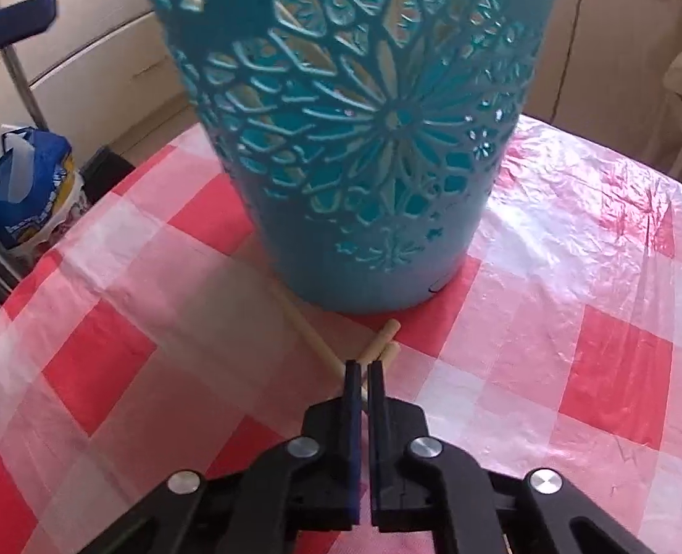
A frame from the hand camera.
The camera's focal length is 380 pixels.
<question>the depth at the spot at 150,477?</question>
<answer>I'd say 5.1 inches.</answer>
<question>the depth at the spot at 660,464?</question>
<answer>I'd say 4.1 inches.</answer>
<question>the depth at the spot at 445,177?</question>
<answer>I'd say 4.3 inches.</answer>
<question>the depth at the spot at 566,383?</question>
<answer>I'd say 5.4 inches.</answer>
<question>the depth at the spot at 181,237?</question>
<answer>I'd say 8.1 inches.</answer>
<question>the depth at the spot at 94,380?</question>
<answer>I'd say 6.2 inches.</answer>
